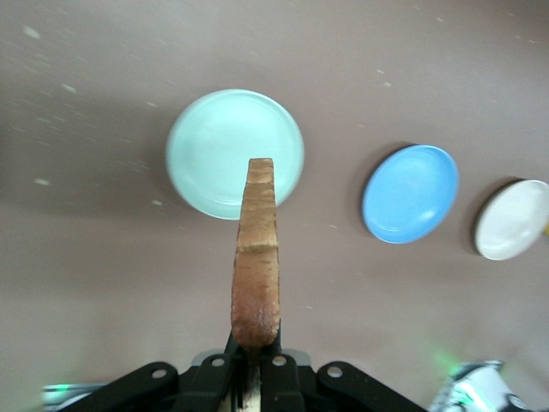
The width of the bread slice near (256, 304) is 2 centimetres.
Of the mint-green plate near (229, 128) and the bread slice near (256, 304), the camera is farther from the mint-green plate.
The photo places the blue plate near (410, 192) at a depth of 63 centimetres.
The straight-line distance between the blue plate near (410, 192) and the mint-green plate near (229, 128) is 37 centimetres.
